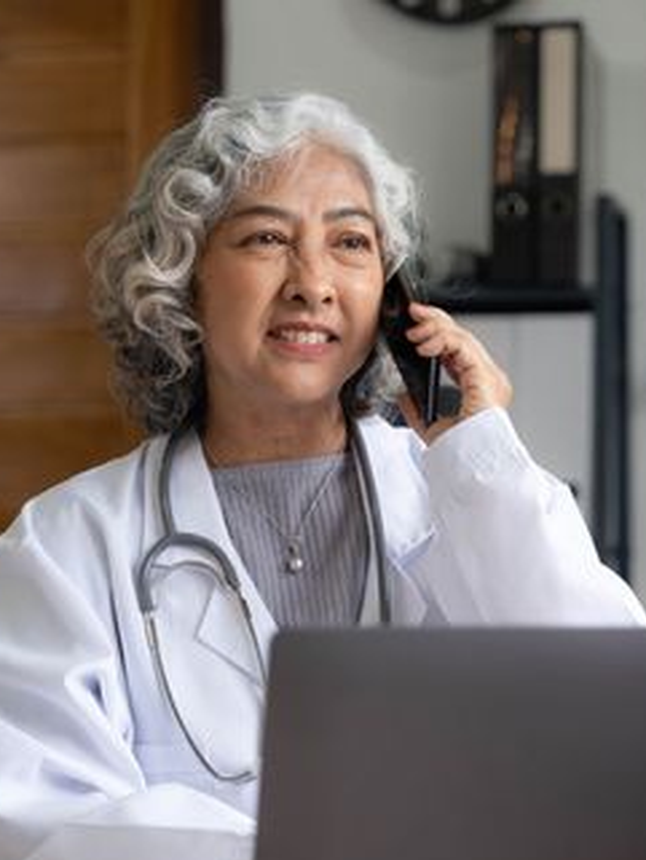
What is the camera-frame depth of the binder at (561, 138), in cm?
321.3
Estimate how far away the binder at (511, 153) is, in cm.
323.0
